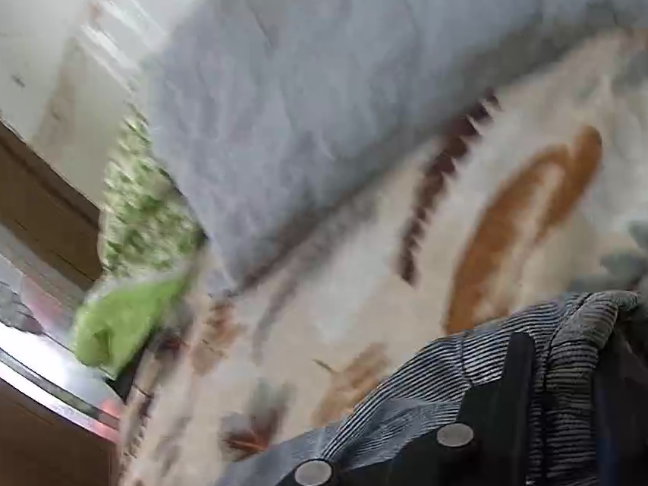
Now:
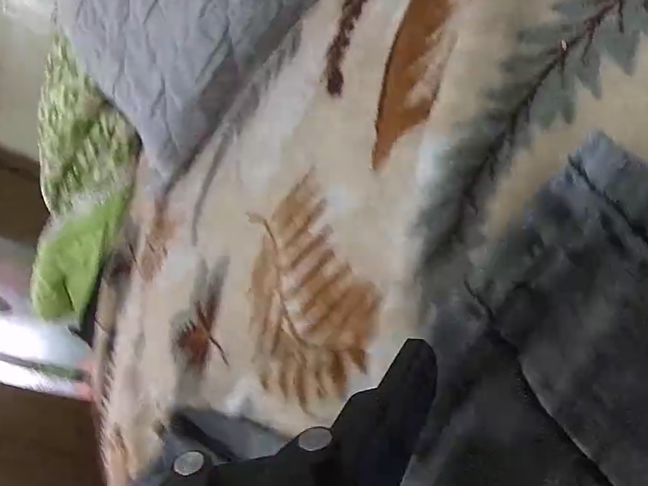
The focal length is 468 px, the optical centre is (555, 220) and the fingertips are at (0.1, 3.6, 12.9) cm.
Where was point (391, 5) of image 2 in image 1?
[462, 213]
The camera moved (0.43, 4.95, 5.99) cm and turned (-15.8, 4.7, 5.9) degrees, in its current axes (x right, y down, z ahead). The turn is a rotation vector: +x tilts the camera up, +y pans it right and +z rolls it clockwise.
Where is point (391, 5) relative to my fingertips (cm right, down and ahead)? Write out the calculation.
Same point in image 1: (462, 213)
Lens distortion: too large to triangulate
Depth by eye ≈ 27.6 cm
Right of the camera ≈ -11.0 cm
Down from the camera ≈ -14.4 cm
Offset = (right, down, depth) - fingertips = (-11.0, -14.4, 27.6) - (0.1, 3.6, 12.9) = (-11.1, -18.0, 14.7) cm
If I closed now, would that point be between the fingertips? no
